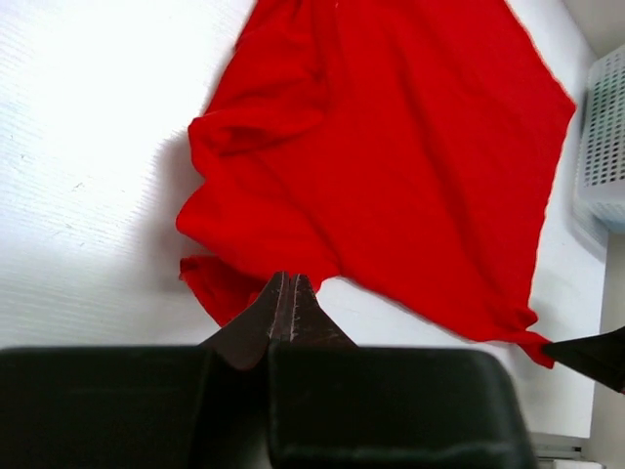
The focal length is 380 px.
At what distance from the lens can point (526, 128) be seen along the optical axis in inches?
21.30

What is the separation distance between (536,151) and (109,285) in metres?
0.58

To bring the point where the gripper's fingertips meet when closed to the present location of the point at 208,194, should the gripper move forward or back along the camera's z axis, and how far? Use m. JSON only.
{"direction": "forward", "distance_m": 0.120}

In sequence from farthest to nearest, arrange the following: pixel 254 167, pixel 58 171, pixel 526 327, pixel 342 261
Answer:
pixel 526 327 → pixel 342 261 → pixel 254 167 → pixel 58 171

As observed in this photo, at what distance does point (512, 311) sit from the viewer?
49.8 cm

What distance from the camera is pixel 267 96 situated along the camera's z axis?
0.996ft

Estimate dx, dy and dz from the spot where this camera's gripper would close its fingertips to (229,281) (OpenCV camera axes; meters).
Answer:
(-0.049, 0.015, 0.128)

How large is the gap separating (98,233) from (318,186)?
177 millimetres

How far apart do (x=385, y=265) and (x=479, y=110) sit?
0.25 m

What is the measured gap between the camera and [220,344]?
7.9cm

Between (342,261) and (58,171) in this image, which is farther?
(342,261)

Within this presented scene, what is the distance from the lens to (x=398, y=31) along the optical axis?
15.41 inches

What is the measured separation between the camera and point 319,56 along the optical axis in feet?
1.10

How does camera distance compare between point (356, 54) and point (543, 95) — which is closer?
point (356, 54)

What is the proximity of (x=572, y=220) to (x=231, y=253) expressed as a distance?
631mm

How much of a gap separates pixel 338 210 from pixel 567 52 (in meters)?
0.59

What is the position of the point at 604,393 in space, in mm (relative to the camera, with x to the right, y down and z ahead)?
(547, 282, 692)

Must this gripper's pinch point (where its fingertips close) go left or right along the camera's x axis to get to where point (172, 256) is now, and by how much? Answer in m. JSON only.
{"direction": "left", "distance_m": 0.087}

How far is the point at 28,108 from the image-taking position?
0.728 ft

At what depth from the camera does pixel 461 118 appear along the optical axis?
45.7 centimetres

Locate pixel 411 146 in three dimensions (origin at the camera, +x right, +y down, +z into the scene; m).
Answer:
(0.113, -0.098, 0.407)

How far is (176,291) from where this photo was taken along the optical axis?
0.883ft

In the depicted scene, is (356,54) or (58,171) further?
(356,54)

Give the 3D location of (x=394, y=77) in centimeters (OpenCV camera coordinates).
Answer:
(9.1, -16.5, 39.2)

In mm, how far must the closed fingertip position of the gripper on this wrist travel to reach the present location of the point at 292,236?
174

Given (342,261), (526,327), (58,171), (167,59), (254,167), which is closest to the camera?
(58,171)

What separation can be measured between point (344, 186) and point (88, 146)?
0.678 feet
